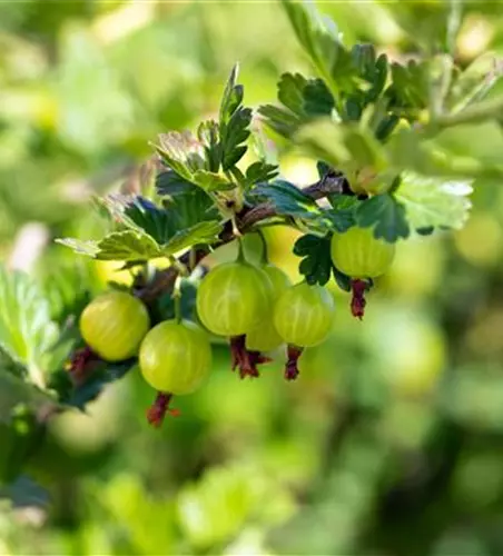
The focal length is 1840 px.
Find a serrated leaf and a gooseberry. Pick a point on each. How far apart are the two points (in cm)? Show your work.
Serrated leaf: at (117, 247), depth ~ 39.1 cm
Gooseberry: at (303, 320), depth ~ 38.8 cm
Offset in the image plane ~ 4.2 cm
Depth offset = 39.1 - 38.8 = 0.3 cm
Straight-line distance = sqrt(offset in the image plane**2 + depth offset**2) = sqrt(4.2**2 + 0.3**2) = 4.2 cm
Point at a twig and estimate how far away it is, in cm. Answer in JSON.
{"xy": [242, 226], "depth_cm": 39.3}
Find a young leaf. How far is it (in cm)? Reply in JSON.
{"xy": [233, 123], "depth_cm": 38.7}
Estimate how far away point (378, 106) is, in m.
0.373
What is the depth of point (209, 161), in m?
0.392
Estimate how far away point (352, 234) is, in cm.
37.8
